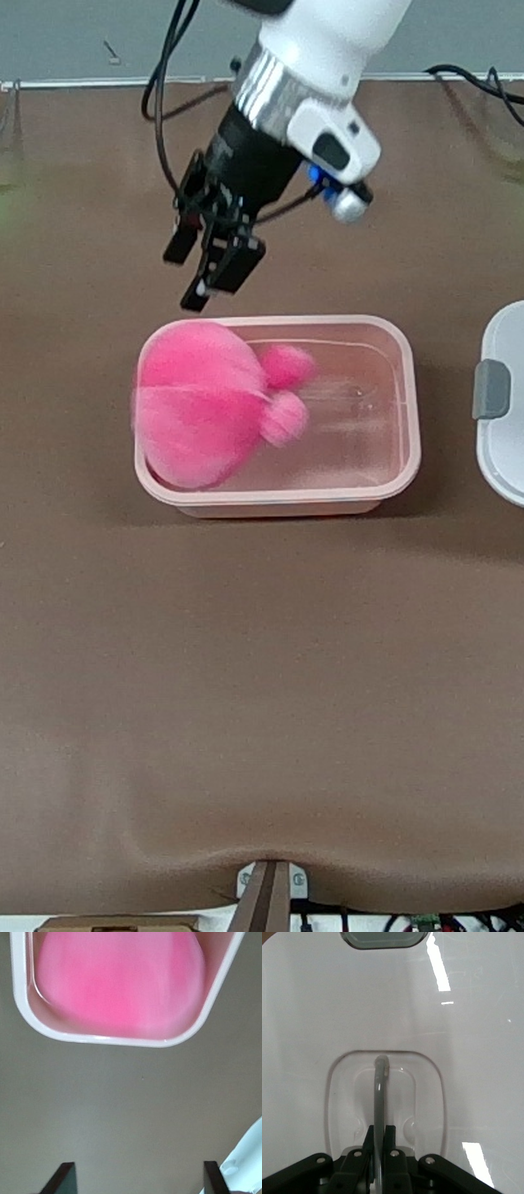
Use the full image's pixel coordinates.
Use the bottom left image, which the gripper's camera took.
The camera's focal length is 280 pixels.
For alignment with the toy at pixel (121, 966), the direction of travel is left.
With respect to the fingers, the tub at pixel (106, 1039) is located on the left.
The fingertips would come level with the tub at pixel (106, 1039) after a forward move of 203 millimetres.
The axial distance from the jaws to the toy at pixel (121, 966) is 186 millimetres.
